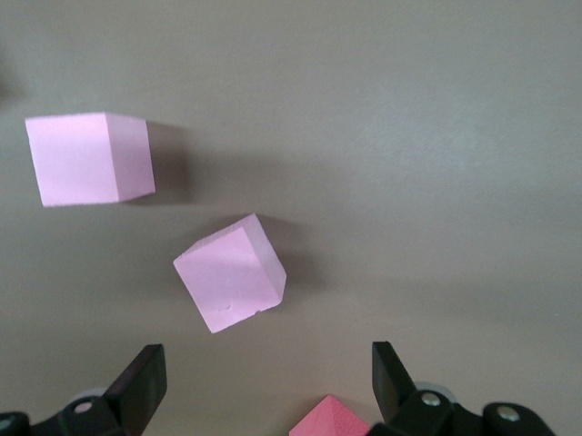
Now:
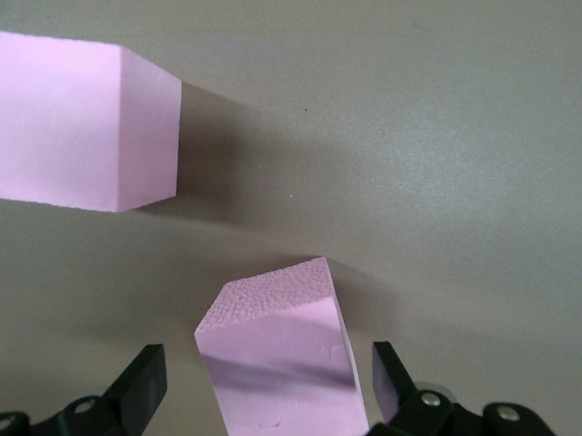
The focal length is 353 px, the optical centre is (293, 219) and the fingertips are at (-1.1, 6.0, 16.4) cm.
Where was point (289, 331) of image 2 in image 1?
[223, 250]
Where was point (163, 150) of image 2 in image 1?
[141, 164]
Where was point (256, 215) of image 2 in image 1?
[207, 195]
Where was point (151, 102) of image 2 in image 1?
[128, 137]
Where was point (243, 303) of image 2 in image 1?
[201, 244]
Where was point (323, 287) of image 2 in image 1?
[242, 224]
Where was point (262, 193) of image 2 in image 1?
[208, 180]
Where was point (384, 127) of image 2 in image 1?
[274, 127]
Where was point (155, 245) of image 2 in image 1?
[149, 224]
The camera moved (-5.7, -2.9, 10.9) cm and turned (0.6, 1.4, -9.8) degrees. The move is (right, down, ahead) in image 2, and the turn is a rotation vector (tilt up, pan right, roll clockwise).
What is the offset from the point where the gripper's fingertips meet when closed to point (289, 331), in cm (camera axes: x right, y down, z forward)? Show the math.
In image 1: (223, 250)
Lens distortion: small
With the camera's turn undone = (223, 250) rotated by (-0.6, -1.4, 9.8) degrees = (209, 241)
Parallax in y = 241 - 331 = -90 px
Pixels from centre = 241 - 219 = 22 px
Depth = (focal length * move down - pixels from centre * move ahead) / parallax = (353 * (-2.9) - 22 * 10.9) / (-90) = (-1023.7 - 239.8) / (-90) = -1263.5 / (-90) = 14.0 cm
Right of the camera = (x - centre x) * depth / focal length = (289 - 293) * 14.0 / 353 = -0.2 cm
Down from the camera = (y - centre y) * depth / focal length = (331 - 219) * 14.0 / 353 = 4.4 cm
Offset = (right, down, depth) - fingertips = (-0.2, 4.4, 14.0) - (-1.1, 6.0, 16.4) = (0.9, -1.6, -2.4) cm
Between the fingers? maybe
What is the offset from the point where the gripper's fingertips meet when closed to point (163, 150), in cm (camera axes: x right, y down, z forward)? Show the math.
In image 1: (141, 164)
Lens distortion: small
With the camera's turn undone = (141, 164) rotated by (-0.6, -1.4, 9.8) degrees = (142, 141)
Parallax in x = 142 - 163 = -21 px
Pixels from centre = 142 - 293 = -151 px
Depth = (focal length * move right - pixels from centre * move ahead) / parallax = (353 * (-5.7) - (-151) * 10.9) / (-21) = (-2012.1 - (-1645.9)) / (-21) = -366.2 / (-21) = 17.4 cm
Right of the camera = (x - centre x) * depth / focal length = (163 - 293) * 17.4 / 353 = -6.4 cm
Down from the camera = (y - centre y) * depth / focal length = (150 - 219) * 17.4 / 353 = -3.4 cm
Offset = (right, down, depth) - fingertips = (-6.4, -3.4, 17.4) - (-1.1, 6.0, 16.4) = (-5.3, -9.4, 1.0) cm
Between the fingers? no
